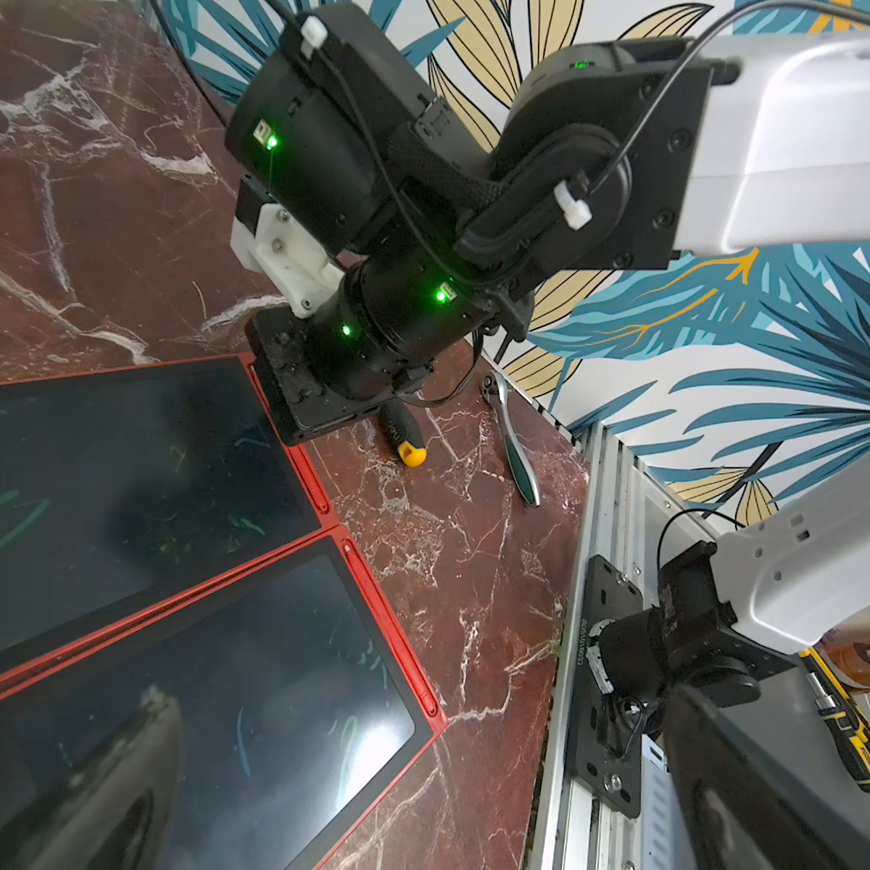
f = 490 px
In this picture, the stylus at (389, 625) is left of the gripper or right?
left
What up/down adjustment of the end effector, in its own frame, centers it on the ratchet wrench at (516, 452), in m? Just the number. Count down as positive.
0.153
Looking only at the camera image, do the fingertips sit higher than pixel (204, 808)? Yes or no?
Yes
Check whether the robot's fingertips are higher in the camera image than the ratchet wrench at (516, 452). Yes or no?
No
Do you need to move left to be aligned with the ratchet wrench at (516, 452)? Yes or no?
No
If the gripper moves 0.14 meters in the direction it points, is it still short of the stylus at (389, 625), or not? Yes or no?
Yes
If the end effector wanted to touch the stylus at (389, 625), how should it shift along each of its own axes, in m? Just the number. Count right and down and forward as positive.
[-0.022, 0.173, 0.180]
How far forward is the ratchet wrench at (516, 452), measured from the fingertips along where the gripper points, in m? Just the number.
0.373
